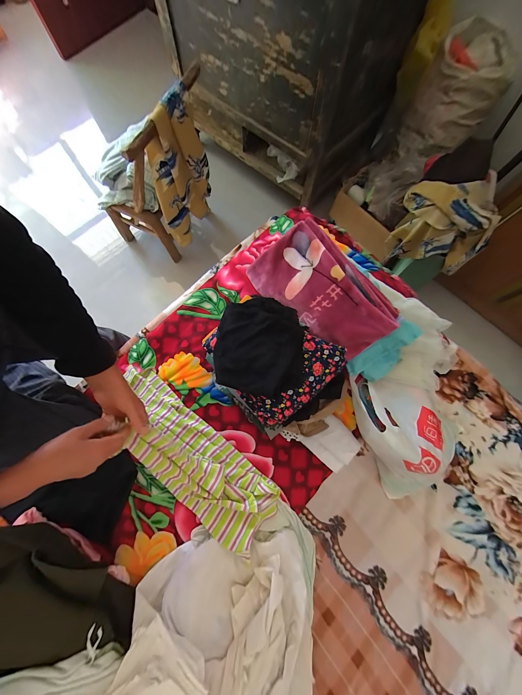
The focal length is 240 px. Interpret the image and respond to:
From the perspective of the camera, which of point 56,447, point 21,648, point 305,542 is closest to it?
point 56,447

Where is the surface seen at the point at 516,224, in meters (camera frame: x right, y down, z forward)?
(1.099, -0.531, 1.018)

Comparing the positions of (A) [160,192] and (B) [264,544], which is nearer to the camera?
(B) [264,544]

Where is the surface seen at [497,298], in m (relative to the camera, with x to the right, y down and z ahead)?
(1.135, -0.235, 1.136)

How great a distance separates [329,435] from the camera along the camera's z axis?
58.7 centimetres

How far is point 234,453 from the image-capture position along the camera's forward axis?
58.7cm

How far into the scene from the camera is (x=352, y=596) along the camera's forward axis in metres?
0.58

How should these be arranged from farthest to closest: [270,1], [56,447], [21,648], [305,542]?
[270,1] → [305,542] → [21,648] → [56,447]

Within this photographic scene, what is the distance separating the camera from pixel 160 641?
43.3 centimetres

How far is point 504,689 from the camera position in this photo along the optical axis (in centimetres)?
54.3

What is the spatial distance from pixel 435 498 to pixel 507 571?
0.21 m

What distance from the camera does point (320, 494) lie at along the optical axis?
64.0 cm

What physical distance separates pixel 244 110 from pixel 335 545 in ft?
5.91

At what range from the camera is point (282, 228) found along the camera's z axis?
70.6 cm

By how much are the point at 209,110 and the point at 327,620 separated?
2131mm

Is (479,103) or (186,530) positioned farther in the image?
(479,103)

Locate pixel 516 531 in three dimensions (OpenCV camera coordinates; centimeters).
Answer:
(65.1, 47.0, 60.2)

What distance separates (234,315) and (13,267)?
336 millimetres

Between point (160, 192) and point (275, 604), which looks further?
point (160, 192)

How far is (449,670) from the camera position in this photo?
0.55 metres

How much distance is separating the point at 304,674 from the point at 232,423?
0.52m

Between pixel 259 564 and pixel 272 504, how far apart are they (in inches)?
4.93

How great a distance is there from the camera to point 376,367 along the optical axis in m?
0.57
